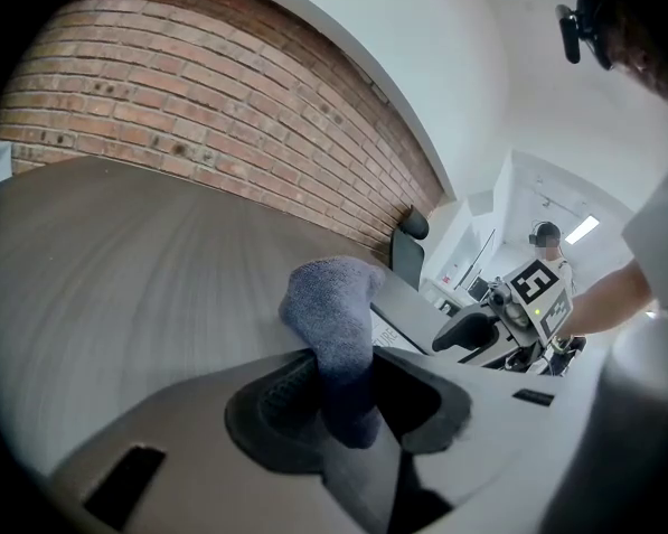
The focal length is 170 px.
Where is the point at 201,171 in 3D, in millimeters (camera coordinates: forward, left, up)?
(440, 438, 311)

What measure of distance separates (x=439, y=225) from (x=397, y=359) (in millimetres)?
1457

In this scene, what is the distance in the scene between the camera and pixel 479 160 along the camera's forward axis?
0.967 meters

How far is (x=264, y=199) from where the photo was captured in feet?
1.985

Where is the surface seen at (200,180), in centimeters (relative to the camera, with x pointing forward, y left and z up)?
(45.3, 44.7, 28.6)

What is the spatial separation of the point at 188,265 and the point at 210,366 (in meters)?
0.127

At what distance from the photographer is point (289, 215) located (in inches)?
26.89

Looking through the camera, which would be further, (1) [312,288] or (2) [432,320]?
(2) [432,320]

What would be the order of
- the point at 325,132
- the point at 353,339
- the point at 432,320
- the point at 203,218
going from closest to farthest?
the point at 353,339, the point at 203,218, the point at 432,320, the point at 325,132

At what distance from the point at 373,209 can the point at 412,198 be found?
363 mm

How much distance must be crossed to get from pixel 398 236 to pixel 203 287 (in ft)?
3.189

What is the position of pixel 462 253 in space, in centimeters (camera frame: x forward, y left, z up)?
(160.2, -143.7, 15.3)

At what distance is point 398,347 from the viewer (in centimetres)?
22.2

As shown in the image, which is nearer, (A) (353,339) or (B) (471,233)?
(A) (353,339)

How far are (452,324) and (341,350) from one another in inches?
9.15

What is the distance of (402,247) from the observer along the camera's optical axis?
977 mm

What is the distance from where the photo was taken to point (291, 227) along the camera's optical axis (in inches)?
20.85

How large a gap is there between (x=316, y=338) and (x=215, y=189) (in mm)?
639

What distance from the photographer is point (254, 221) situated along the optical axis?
1.351 feet

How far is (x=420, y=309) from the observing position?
0.450m

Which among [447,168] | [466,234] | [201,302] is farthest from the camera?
[466,234]

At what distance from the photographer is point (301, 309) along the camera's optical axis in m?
0.089

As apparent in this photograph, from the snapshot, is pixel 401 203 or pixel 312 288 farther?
pixel 401 203
